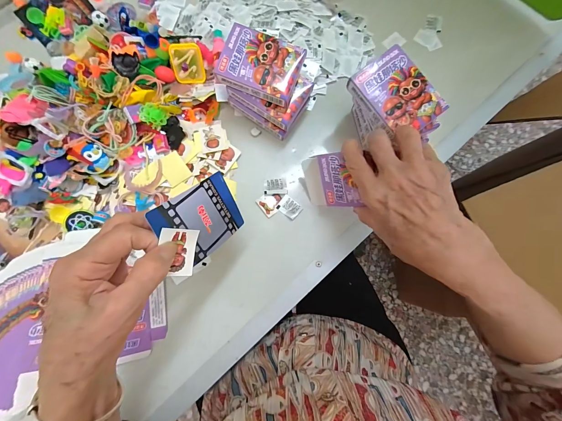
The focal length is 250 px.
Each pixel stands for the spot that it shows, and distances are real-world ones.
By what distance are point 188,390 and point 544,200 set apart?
504 mm

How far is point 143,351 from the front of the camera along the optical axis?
1.021 feet

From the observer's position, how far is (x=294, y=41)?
358 mm

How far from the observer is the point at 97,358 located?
0.165 meters

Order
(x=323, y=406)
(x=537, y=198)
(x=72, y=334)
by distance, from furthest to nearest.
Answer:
(x=537, y=198), (x=323, y=406), (x=72, y=334)

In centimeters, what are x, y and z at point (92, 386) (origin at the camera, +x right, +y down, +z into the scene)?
(-13.2, 12.4, 17.9)

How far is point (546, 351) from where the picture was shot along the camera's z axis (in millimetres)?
216

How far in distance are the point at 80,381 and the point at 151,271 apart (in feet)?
0.253

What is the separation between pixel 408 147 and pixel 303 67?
21.5 centimetres

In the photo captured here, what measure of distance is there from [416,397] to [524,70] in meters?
0.476

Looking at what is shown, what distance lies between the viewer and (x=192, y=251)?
22.0 centimetres

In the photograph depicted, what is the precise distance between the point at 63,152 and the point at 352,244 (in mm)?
392

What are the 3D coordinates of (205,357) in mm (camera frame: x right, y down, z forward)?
(-94, 181, 314)

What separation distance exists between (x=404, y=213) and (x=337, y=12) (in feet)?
1.163

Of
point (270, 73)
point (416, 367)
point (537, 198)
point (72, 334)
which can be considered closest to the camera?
point (72, 334)

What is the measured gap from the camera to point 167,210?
8.03 inches

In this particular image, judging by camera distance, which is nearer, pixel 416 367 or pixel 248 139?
pixel 248 139

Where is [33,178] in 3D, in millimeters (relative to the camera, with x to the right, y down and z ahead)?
(-313, -40, 323)

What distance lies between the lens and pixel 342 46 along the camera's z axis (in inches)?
15.16

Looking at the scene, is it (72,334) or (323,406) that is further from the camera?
(323,406)

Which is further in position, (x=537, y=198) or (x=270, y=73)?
(x=537, y=198)

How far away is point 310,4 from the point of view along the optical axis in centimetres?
37.7

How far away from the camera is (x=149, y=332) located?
313 millimetres
